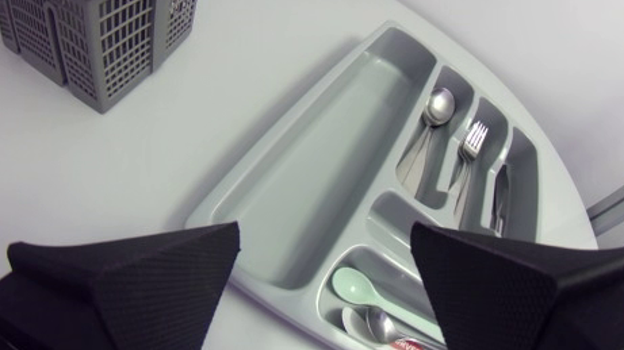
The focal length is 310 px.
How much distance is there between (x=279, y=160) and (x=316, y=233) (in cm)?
6.7

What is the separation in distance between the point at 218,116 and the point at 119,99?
9.3cm

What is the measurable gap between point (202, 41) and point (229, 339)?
0.288 m

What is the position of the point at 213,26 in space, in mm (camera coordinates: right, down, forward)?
(-118, -171, 317)

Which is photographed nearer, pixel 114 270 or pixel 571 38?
pixel 114 270

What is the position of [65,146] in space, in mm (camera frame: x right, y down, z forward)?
(-199, -18, 189)

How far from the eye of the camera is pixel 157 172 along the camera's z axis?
8.42 inches

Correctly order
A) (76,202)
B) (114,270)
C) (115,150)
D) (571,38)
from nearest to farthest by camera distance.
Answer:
(114,270)
(76,202)
(115,150)
(571,38)

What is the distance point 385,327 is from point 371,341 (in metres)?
0.017

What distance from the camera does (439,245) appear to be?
8.2cm

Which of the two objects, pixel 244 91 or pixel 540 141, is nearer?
pixel 244 91

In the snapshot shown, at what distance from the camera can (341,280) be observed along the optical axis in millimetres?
214

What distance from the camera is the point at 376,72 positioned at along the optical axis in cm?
37.8

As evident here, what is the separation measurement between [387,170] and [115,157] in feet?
0.701

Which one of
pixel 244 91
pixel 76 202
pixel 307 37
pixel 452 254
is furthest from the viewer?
pixel 307 37

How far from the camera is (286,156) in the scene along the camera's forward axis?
0.258 m

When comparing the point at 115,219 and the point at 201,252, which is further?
the point at 115,219

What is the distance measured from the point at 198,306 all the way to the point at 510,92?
0.707 m

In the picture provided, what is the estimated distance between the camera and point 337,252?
0.635 feet

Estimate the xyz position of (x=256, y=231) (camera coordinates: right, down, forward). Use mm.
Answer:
(-40, 42, 220)

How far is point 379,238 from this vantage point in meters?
0.242

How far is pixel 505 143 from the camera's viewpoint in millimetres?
328

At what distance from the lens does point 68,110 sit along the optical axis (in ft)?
0.665
